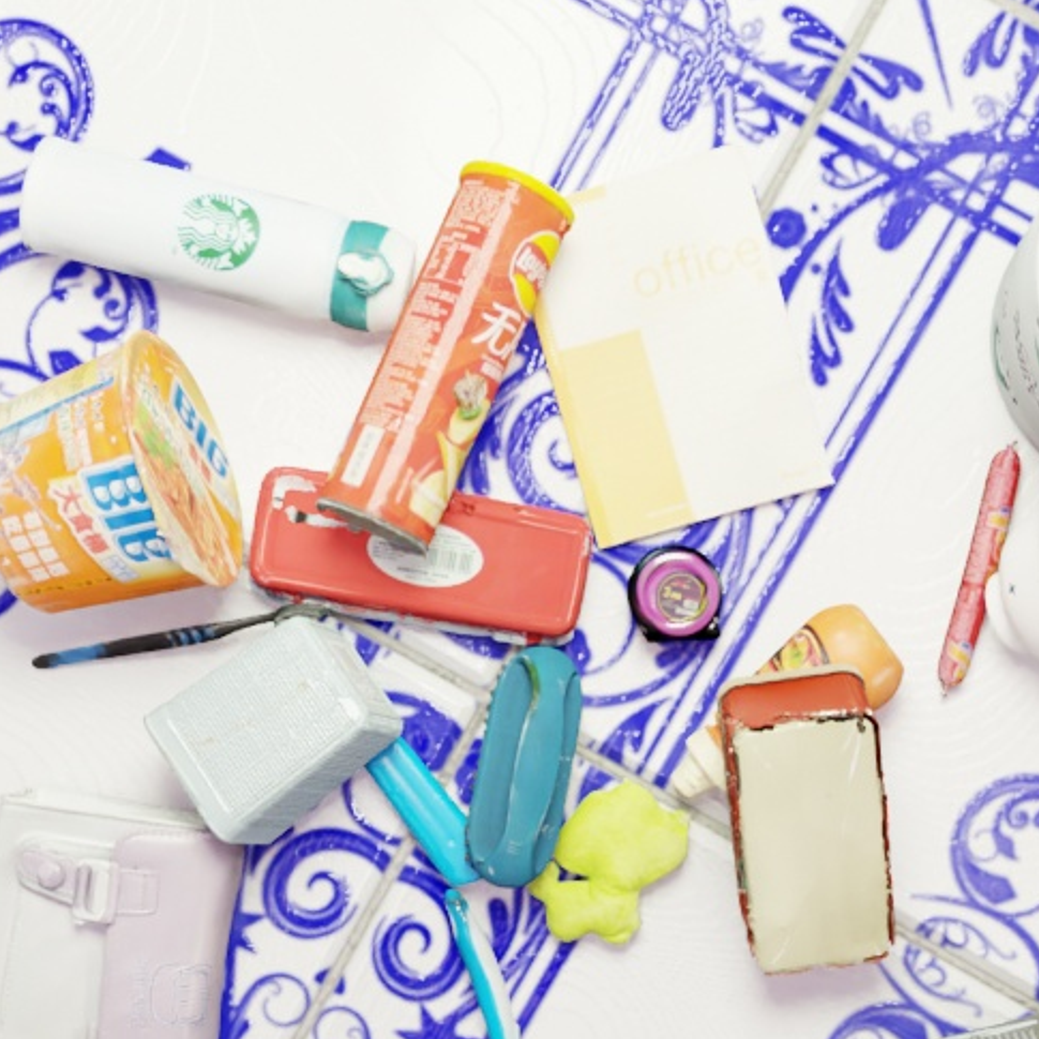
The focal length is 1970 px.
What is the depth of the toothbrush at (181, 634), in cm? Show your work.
Edges: (35, 666), (325, 607)
True size parallel to the image plane ≈ 17.6 cm
Apparent size = √((325 - 35)² + (666 - 607)²) = 296 px
Distance = focal length · true size / apparent size = 1970 · 17.6 / 296 = 117.1 cm
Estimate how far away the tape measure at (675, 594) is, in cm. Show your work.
Edges: (675, 545), (675, 642)
True size parallel to the image plane ≈ 5.7 cm
Apparent size = 642 - 545 = 97 px
Distance = focal length · true size / apparent size = 1970 · 5.7 / 97 = 115.8 cm
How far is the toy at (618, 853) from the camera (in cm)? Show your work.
Edges: (651, 793), (554, 938)
True size parallel to the image plane ≈ 10.4 cm
Apparent size = √((651 - 554)² + (938 - 793)²) = 174 px
Distance = focal length · true size / apparent size = 1970 · 10.4 / 174 = 117.7 cm
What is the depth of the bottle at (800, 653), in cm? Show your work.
Edges: (668, 788), (902, 663)
True size parallel to the image plane ≈ 15.4 cm
Apparent size = √((902 - 668)² + (788 - 663)²) = 265 px
Distance = focal length · true size / apparent size = 1970 · 15.4 / 265 = 114.5 cm
